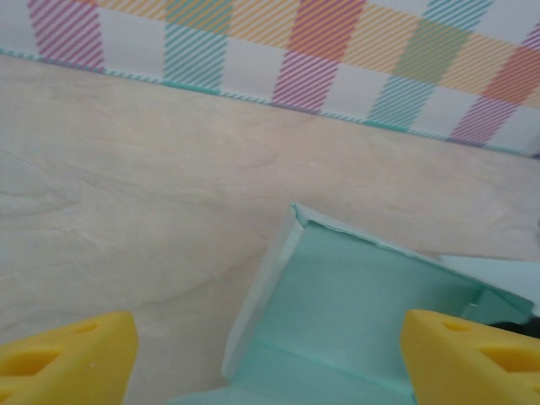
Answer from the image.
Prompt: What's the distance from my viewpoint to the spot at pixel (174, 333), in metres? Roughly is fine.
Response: 0.27

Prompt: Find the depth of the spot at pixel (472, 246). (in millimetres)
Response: 426

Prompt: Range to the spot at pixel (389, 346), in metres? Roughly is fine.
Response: 0.23

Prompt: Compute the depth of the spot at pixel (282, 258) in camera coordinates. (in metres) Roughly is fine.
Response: 0.16

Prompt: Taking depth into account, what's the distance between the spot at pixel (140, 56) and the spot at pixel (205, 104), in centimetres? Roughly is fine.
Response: 12

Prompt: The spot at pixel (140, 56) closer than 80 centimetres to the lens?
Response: yes

